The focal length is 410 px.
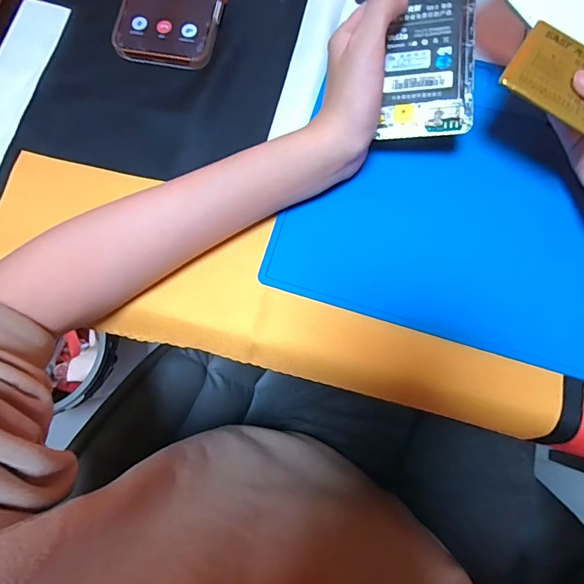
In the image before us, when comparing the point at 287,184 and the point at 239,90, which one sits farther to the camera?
the point at 239,90

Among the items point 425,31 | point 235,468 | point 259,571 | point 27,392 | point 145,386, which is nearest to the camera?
point 27,392

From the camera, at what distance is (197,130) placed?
0.329 meters

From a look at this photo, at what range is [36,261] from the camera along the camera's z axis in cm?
25.0

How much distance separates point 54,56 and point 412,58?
293 mm

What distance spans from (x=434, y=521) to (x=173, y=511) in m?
0.300

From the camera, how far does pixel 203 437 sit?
373 millimetres

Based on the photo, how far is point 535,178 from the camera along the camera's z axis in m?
0.310

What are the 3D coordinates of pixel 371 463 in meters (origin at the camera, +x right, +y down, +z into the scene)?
(0.093, 0.202, 0.486)

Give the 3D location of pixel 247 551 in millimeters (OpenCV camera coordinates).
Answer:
(-36, 203, 324)

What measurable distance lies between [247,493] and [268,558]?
0.174 ft

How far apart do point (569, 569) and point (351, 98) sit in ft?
1.983

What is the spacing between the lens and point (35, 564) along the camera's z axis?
0.559 feet

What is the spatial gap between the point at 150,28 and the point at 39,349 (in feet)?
0.880

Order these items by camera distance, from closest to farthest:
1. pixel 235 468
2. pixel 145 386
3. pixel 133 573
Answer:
pixel 133 573
pixel 235 468
pixel 145 386

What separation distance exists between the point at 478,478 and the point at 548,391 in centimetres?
22.5

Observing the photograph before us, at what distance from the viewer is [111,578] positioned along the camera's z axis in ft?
0.760

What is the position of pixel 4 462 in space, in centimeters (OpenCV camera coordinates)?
(-12.9, 7.6, 18.5)

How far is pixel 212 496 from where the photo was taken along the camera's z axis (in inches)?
13.41

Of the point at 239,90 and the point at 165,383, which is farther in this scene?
the point at 165,383

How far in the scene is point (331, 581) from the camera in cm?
33.6

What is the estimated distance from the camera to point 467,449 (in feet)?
1.506
